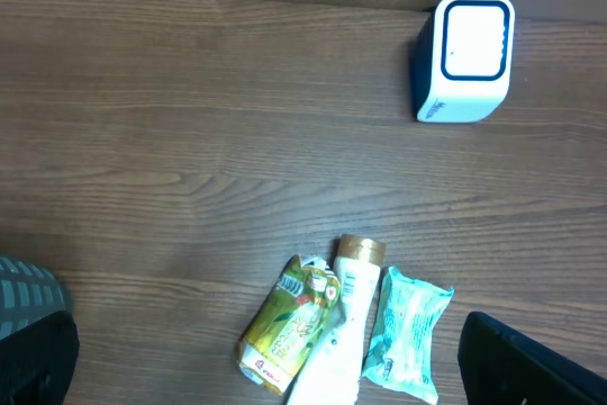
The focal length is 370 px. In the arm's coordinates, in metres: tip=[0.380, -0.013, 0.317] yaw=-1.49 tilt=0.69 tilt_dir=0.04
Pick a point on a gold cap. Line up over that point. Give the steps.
Gold cap: at (359, 248)
Where the gripper would land: (252, 301)
Error right in the image ≈ 0.110 m
Error up in the image ≈ 0.055 m
Image right, in the arm's axes = (cos(yaw), sin(yaw)) = (cos(-1.49), sin(-1.49)) = (0.081, -0.997)
Image up, in the arm's axes = (-sin(yaw), cos(yaw)) = (0.997, 0.081)
Move = error right × image right + error up × image up = 0.110 × (0.081, -0.997) + 0.055 × (0.997, 0.081) = (0.064, -0.105) m
New position = tip + move = (0.380, -0.013) + (0.064, -0.105) = (0.444, -0.118) m
Distance to move = √(0.064² + (-0.105)²) = 0.123 m
Lined up before the move (within 0.02 m)? 0.123 ≥ 0.02, so no
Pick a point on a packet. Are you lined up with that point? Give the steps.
Packet: at (279, 339)
Where the gripper would land: (252, 301)
Error right in the image ≈ 0.027 m
Error up in the image ≈ -0.034 m
Image right, in the arm's axes = (cos(yaw), sin(yaw)) = (cos(-1.49), sin(-1.49)) = (0.081, -0.997)
Image up, in the arm's axes = (-sin(yaw), cos(yaw)) = (0.997, 0.081)
Move = error right × image right + error up × image up = 0.027 × (0.081, -0.997) + (-0.034) × (0.997, 0.081) = (-0.032, -0.030) m
New position = tip + move = (0.380, -0.013) + (-0.032, -0.030) = (0.348, -0.043) m
Distance to move = √((-0.032)² + (-0.030)²) = 0.044 m
Lined up (within 0.02 m)? 0.044 ≥ 0.02, so no
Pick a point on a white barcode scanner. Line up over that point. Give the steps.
White barcode scanner: at (464, 43)
Where the gripper would land: (252, 301)
Error right in the image ≈ 0.230 m
Error up in the image ≈ 0.277 m
Image right, in the arm's axes = (cos(yaw), sin(yaw)) = (cos(-1.49), sin(-1.49)) = (0.081, -0.997)
Image up, in the arm's axes = (-sin(yaw), cos(yaw)) = (0.997, 0.081)
Move = error right × image right + error up × image up = 0.230 × (0.081, -0.997) + 0.277 × (0.997, 0.081) = (0.295, -0.207) m
New position = tip + move = (0.380, -0.013) + (0.295, -0.207) = (0.675, -0.220) m
Distance to move = √(0.295² + (-0.207)²) = 0.360 m
Lined up before the move (within 0.02 m)? 0.360 ≥ 0.02, so no
